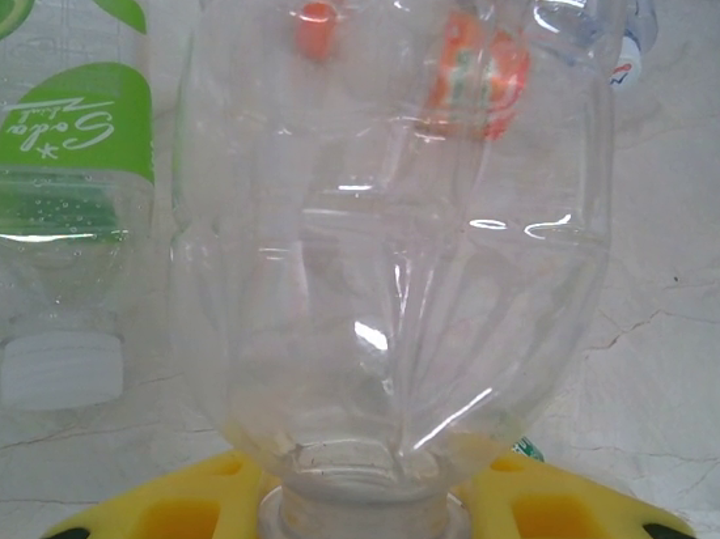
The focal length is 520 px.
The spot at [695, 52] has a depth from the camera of 42.3 cm.
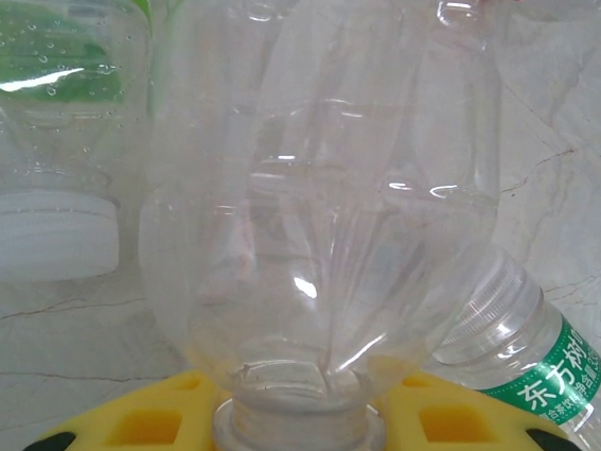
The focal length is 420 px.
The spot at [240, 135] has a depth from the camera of 15.7 cm.
